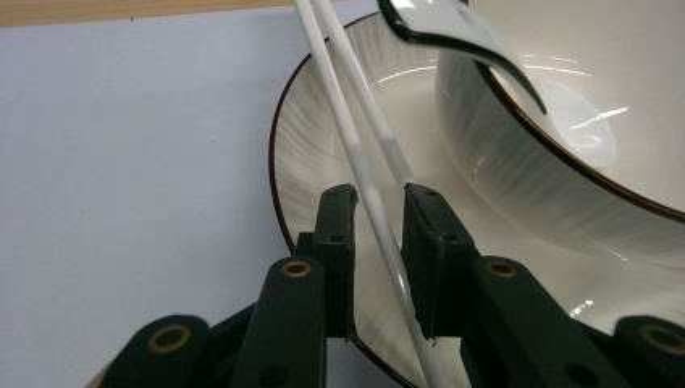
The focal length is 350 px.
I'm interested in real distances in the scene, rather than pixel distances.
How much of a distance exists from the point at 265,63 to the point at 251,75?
1.1cm

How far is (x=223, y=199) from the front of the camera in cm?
14.3

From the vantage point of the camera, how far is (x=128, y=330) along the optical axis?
0.387 ft

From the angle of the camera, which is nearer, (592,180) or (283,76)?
(592,180)

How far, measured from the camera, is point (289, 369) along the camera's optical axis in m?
0.05

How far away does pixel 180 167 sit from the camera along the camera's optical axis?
0.487 feet

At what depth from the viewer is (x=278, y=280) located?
0.07 metres

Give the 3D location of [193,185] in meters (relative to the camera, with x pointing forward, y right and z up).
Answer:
(0.145, -0.062, 0.004)

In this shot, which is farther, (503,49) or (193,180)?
(193,180)

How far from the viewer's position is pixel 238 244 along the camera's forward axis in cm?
13.5

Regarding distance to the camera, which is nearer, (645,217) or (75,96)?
(645,217)

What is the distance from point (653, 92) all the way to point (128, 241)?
209 millimetres

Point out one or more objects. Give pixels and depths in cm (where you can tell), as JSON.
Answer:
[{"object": "white spoon", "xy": [461, 31], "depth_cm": 7.6}, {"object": "white bowl", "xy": [566, 138]}, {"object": "white plate", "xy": [315, 146], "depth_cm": 13.9}]

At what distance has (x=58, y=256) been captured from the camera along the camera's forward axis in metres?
0.13

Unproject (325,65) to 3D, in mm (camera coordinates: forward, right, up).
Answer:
(136, -7, 50)

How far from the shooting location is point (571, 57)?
0.14 m

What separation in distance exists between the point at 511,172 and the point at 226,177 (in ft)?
0.36

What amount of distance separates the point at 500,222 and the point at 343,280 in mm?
96
